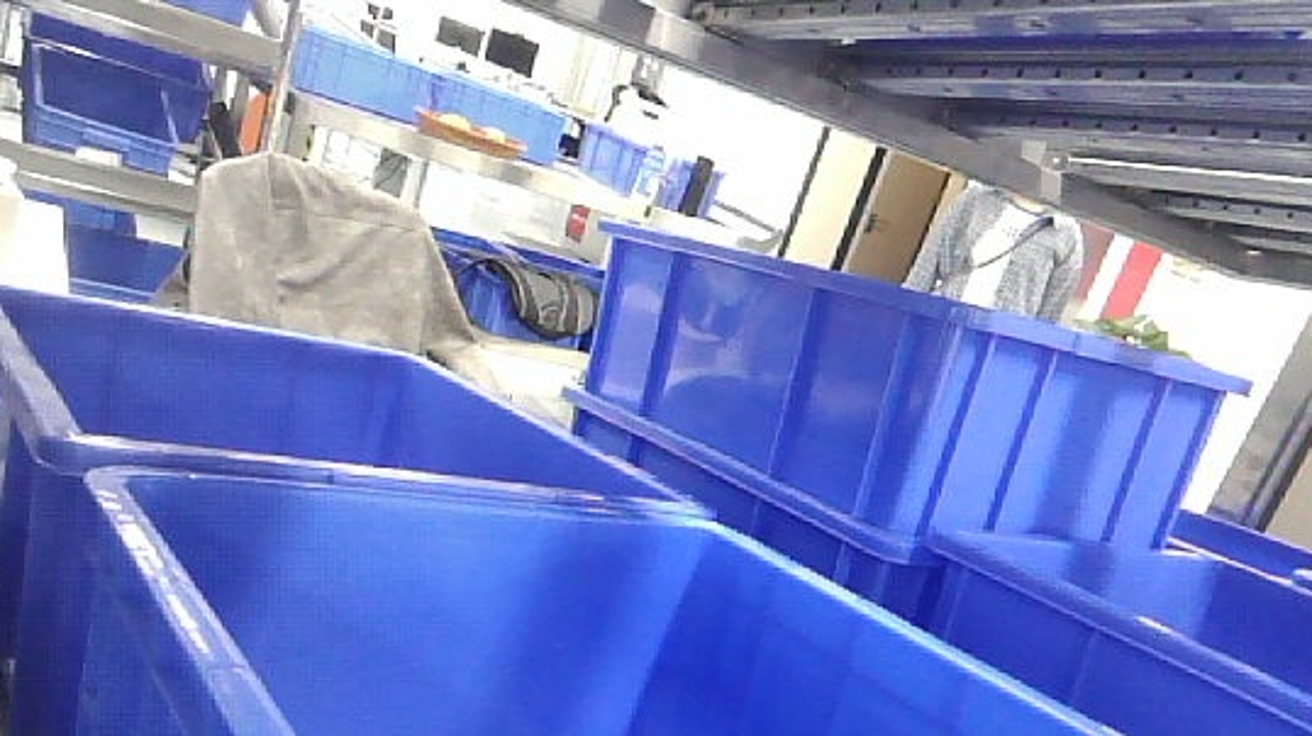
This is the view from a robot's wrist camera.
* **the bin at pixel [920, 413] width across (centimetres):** 16
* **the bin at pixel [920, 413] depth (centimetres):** 80
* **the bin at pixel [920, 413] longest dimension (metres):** 0.52
